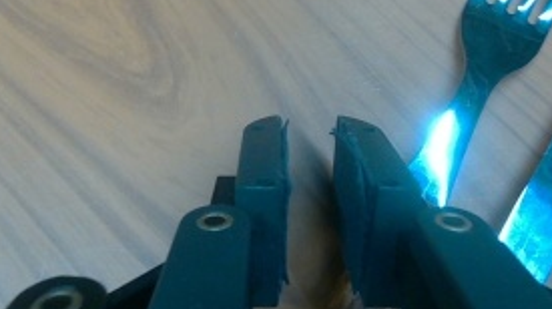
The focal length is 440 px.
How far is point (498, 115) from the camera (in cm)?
11.7
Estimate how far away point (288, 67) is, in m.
0.121
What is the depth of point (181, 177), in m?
0.111
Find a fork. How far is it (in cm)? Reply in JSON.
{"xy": [504, 37], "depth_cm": 12.2}
